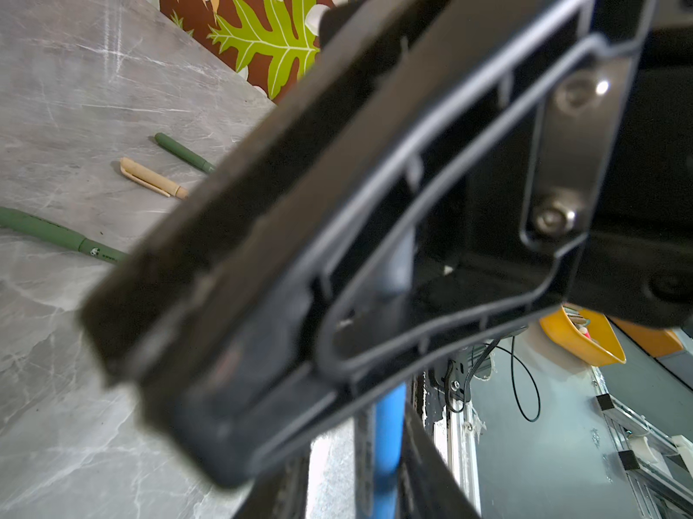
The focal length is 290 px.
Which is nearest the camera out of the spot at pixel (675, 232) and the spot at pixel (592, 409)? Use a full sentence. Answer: The spot at pixel (675, 232) and the spot at pixel (592, 409) differ in depth, and the closer of them is the spot at pixel (675, 232).
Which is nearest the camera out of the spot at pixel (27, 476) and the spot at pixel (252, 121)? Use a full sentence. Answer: The spot at pixel (27, 476) and the spot at pixel (252, 121) differ in depth, and the closer of them is the spot at pixel (27, 476).
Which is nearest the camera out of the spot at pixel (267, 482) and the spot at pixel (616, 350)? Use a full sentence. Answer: The spot at pixel (267, 482) and the spot at pixel (616, 350) differ in depth, and the closer of them is the spot at pixel (267, 482).
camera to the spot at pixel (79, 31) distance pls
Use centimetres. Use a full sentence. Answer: The z-distance from the camera to the spot at pixel (79, 31) is 38.6cm.
